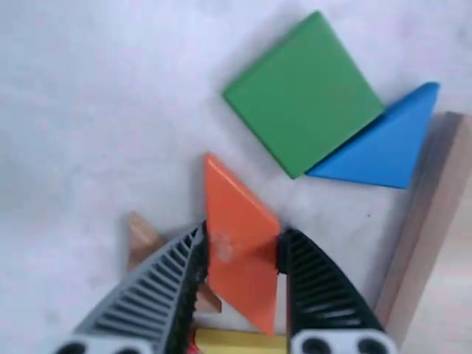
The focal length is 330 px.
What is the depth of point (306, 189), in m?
0.117
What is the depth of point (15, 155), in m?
0.109
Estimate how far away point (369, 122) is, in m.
0.102
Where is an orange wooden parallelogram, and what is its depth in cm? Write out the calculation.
Pixel: (232, 195)
Opposite edges: (209, 245), (275, 242)
Span in the image = sqrt((275 - 209)^2 + (245 - 242)^2) = 66 px
Real span ≈ 2.3 cm
Depth = focal length * real span / span in the image = 330 * 2.3 / 66 = 11.5 cm
